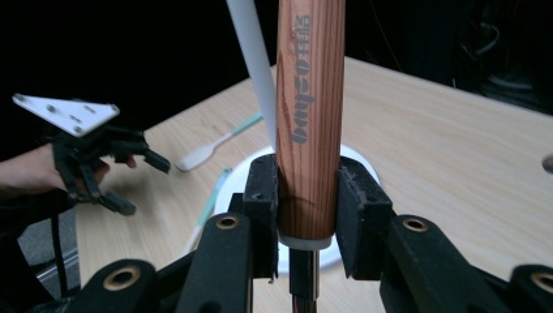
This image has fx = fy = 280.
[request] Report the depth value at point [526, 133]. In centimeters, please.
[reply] 36.4 cm
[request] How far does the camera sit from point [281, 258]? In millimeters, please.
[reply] 295 mm
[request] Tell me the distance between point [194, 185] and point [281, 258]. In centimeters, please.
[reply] 19.0 cm
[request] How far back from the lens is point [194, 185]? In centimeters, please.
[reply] 42.2 cm
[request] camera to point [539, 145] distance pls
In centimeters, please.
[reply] 34.6 cm
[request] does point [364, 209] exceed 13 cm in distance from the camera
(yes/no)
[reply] No
